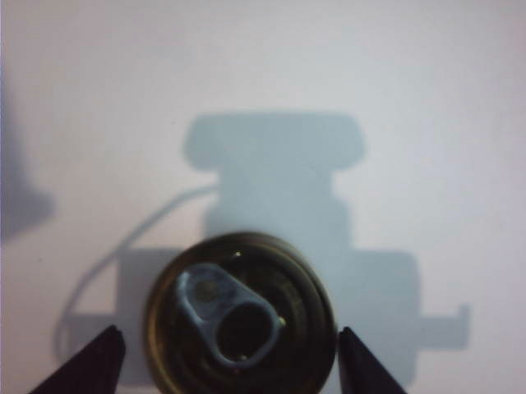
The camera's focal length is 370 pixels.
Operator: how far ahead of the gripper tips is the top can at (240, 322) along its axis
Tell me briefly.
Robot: The top can at (240, 322) is 1.0 centimeters ahead.
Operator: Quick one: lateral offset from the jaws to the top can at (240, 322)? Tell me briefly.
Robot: Roughly 0.1 centimeters right.
